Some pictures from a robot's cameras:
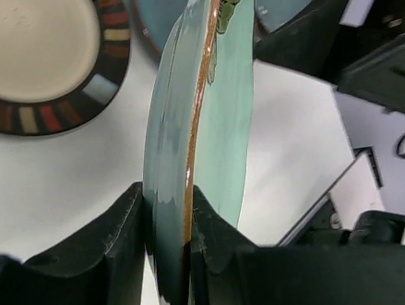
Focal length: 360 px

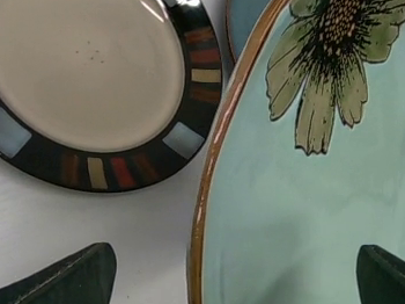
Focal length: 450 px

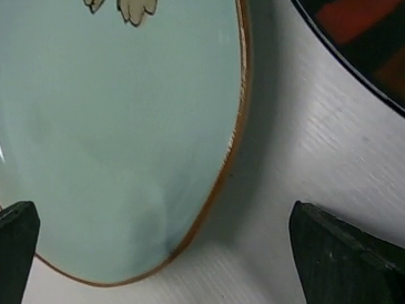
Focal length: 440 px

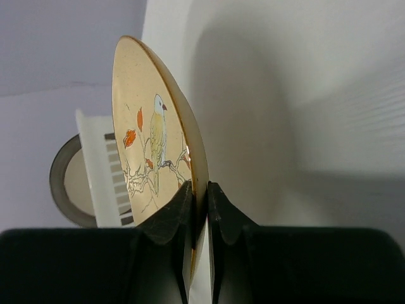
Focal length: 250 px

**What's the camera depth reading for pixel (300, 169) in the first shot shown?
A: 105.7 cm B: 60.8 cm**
B

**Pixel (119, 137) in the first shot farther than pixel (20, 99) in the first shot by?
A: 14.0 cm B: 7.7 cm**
B

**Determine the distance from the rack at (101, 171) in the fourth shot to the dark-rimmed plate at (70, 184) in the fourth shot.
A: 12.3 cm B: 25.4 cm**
A

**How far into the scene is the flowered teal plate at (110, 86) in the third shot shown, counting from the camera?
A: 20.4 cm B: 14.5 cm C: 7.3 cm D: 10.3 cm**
A

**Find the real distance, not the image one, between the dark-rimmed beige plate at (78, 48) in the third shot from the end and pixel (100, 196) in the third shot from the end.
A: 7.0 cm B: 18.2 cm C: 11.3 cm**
C

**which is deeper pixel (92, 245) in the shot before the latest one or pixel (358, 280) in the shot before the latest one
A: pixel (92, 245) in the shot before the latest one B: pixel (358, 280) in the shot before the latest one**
A

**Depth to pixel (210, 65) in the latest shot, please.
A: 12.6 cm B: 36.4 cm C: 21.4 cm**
C

